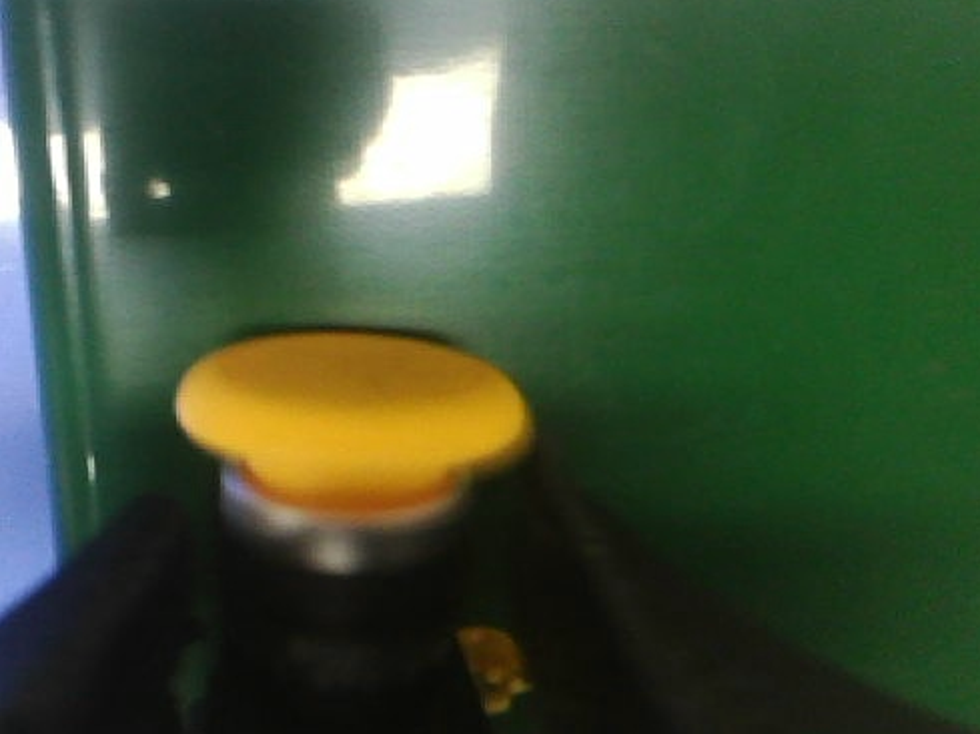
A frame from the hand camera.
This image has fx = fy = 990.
**Question:** Viewed in portrait after an anticlockwise quarter-turn, does the green belt at pixel 672,289 lie toward the top or bottom?
**Answer:** Top

**Question:** In pixel coordinates with the origin at the top-left and y increasing downward, which has the larger y value: the button at pixel 351,416 or the green belt at pixel 672,289?
**Answer:** The button

**Question:** To make the green belt at pixel 672,289 bump the button at pixel 351,416 by a sideways shove, should the shove go leftward or rightward, as the camera sees it?
**Answer:** Leftward

